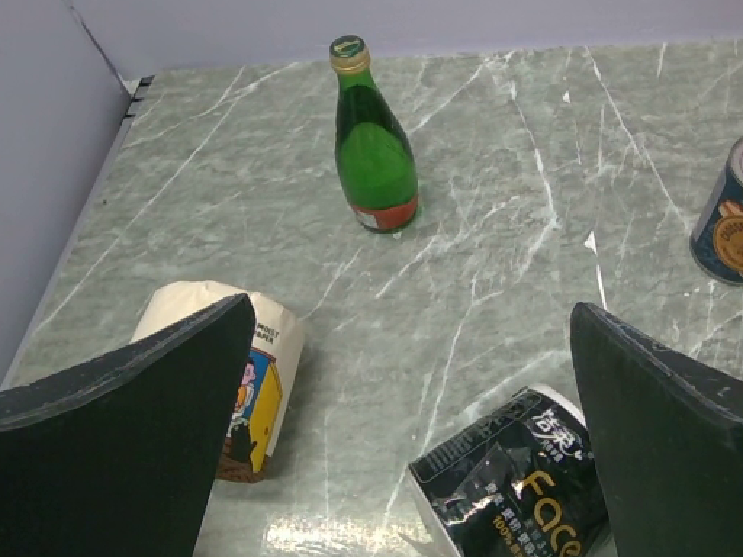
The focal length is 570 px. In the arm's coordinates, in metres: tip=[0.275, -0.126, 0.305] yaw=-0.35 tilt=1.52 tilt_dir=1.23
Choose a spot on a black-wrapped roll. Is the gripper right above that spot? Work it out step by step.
Black-wrapped roll: at (528, 504)
Where the gripper would land: (438, 496)
Gap right in the picture ~ 0.048 m
Gap up in the picture ~ -0.004 m
Picture right, in the arm's axes = (cos(yaw), sin(yaw)) = (cos(-0.35), sin(-0.35)) = (0.939, -0.343)
Picture up, in the arm's axes = (-sin(yaw), cos(yaw)) = (0.343, 0.939)
Move = gap right * picture right + gap up * picture up = 0.048 * (0.939, -0.343) + (-0.004) * (0.343, 0.939) = (0.044, -0.020) m
Goal = tip + move = (0.275, -0.126) + (0.044, -0.020) = (0.319, -0.146) m
Length of the move = sqrt(0.044**2 + (-0.020)**2) = 0.048 m
Lined up (within 0.02 m)? 0.048 >= 0.02, so no
